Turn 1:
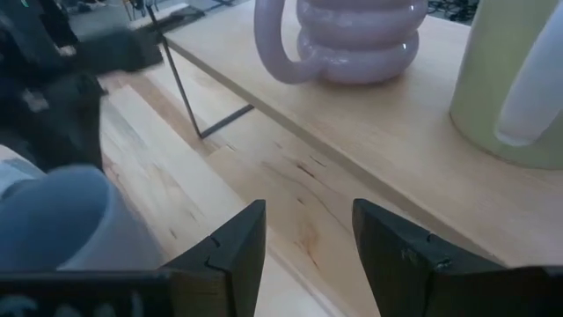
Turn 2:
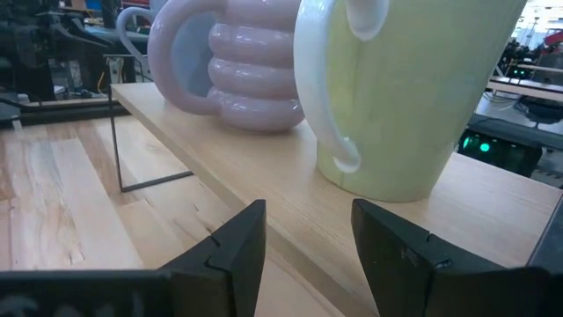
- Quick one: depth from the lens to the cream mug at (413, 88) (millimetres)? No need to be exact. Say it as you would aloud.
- One hundred twenty-nine millimetres.
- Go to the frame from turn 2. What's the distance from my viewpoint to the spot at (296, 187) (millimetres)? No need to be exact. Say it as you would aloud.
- One hundred sixty-nine millimetres.
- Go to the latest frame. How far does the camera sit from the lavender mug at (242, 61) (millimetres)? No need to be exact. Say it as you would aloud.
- Two hundred fourteen millimetres.
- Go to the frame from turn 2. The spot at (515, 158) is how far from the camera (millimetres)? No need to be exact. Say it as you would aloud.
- Two thousand fourteen millimetres.
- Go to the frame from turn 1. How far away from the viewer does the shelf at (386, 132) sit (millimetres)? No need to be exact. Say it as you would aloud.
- One hundred seventy-nine millimetres.
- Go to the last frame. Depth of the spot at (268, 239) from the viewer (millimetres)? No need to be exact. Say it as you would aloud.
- One hundred thirty-eight millimetres.
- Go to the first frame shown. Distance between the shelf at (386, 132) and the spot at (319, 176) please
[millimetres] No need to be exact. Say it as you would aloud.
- One hundred seventy-two millimetres.
